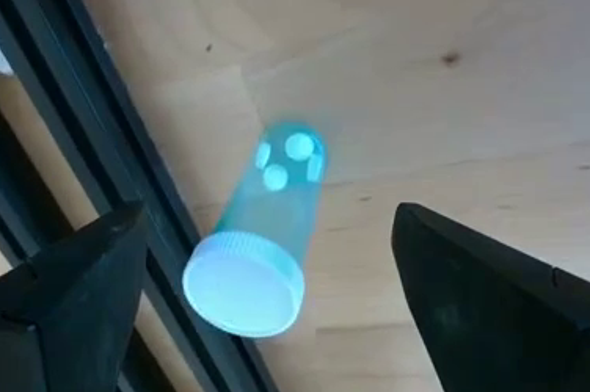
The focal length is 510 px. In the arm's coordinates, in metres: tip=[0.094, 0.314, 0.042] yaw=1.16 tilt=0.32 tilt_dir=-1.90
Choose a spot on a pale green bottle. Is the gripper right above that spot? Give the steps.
Pale green bottle: at (261, 240)
Going straight down, the gripper lands at: (273, 228)
Error right in the picture ≈ -0.001 m
Error up in the picture ≈ -0.002 m
Picture right, in the arm's axes = (cos(yaw), sin(yaw)) = (cos(1.16), sin(1.16)) = (0.399, 0.917)
Picture up, in the arm's axes = (-sin(yaw), cos(yaw)) = (-0.917, 0.399)
Move = error right × picture right + error up × picture up = -0.001 × (0.399, 0.917) + (-0.002) × (-0.917, 0.399) = (0.001, -0.002) m
New position = tip + move = (0.094, 0.314) + (0.001, -0.002) = (0.095, 0.312) m
Distance to move = √(0.001² + (-0.002)²) = 0.002 m
Lined up (within 0.02 m)? 0.002 < 0.02, so yes
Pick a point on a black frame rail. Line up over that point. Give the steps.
Black frame rail: at (98, 138)
Going straight down, the gripper lands at: (273, 228)
Error right in the picture ≈ -0.063 m
Error up in the picture ≈ 0.002 m
Picture right, in the arm's axes = (cos(yaw), sin(yaw)) = (cos(1.16), sin(1.16)) = (0.399, 0.917)
Picture up, in the arm's axes = (-sin(yaw), cos(yaw)) = (-0.917, 0.399)
Move = error right × picture right + error up × picture up = -0.063 × (0.399, 0.917) + 0.002 × (-0.917, 0.399) = (-0.027, -0.057) m
New position = tip + move = (0.094, 0.314) + (-0.027, -0.057) = (0.067, 0.257) m
Distance to move = √((-0.027)² + (-0.057)²) = 0.063 m
Lined up before moving (within 0.02 m)? 0.063 ≥ 0.02, so no
